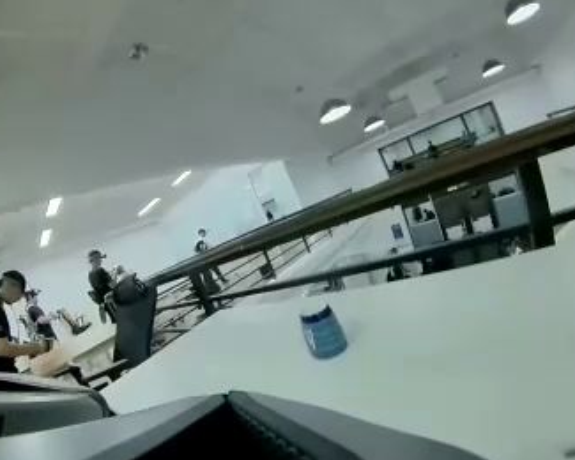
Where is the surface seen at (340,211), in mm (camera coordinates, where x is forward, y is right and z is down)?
(863, 169, -60)

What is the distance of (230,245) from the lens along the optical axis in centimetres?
116.0

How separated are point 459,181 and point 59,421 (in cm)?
85.7

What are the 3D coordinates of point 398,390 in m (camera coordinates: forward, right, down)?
(0.334, 0.166, 0.218)

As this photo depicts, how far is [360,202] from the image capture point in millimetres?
825

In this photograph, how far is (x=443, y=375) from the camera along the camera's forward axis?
12.82 inches

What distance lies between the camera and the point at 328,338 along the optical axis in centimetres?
47.5

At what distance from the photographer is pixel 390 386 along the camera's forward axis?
1.141 ft

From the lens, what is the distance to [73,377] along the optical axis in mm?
1165

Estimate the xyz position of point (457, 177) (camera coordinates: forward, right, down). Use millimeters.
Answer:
(676, 450, -144)

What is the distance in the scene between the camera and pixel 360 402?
1.107ft

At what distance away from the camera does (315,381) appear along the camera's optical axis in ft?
1.386

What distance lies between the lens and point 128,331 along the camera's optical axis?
1.393 m
